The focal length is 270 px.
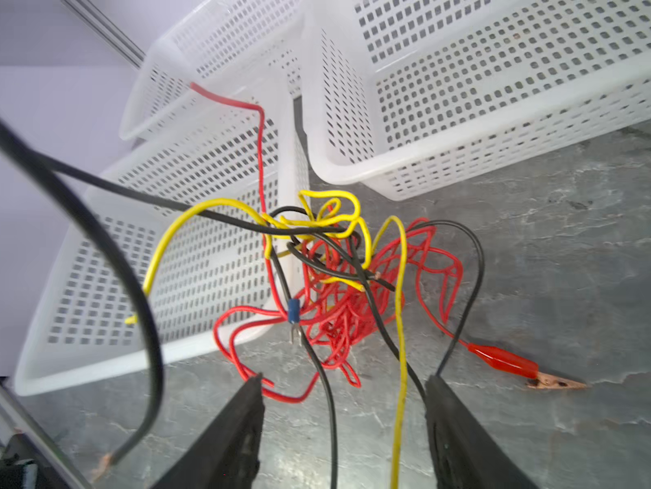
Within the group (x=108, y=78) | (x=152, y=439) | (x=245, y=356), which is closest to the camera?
(x=245, y=356)

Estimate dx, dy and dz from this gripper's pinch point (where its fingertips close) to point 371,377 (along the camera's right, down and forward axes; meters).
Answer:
(0.035, 0.058, 0.139)

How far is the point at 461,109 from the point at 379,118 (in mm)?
92

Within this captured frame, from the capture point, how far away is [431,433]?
0.285 feet

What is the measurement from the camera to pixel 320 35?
281mm

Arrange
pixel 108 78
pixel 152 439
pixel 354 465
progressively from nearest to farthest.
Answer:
1. pixel 354 465
2. pixel 152 439
3. pixel 108 78

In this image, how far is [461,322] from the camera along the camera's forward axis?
213 mm

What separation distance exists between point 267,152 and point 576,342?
13.96 inches

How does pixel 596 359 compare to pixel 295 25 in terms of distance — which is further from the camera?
pixel 295 25

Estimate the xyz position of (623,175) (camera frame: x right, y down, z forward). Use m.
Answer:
(0.229, -0.050, 0.193)

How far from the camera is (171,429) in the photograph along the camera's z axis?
0.322 metres

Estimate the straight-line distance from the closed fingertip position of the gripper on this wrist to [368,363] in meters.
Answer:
0.156

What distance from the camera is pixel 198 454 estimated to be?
6.4 cm

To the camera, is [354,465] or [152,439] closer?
[354,465]

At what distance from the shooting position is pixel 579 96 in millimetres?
134

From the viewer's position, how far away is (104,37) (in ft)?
2.230

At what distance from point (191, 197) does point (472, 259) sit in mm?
391

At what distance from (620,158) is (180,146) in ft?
1.488

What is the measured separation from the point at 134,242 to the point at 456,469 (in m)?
0.485

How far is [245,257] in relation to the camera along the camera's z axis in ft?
1.160

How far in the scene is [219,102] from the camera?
1.046 feet

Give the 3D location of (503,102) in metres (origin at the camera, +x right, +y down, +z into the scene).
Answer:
(0.176, -0.132, 0.255)

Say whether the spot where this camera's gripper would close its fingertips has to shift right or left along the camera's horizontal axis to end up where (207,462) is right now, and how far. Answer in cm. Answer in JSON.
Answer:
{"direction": "left", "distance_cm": 3.1}

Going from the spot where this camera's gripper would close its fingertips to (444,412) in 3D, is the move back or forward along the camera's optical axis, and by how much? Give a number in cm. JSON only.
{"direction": "back", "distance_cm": 2.0}

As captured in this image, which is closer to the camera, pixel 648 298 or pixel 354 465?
pixel 648 298

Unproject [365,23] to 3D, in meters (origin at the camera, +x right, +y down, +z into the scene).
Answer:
(0.051, -0.257, 0.329)

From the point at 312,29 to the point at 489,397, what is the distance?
348 mm
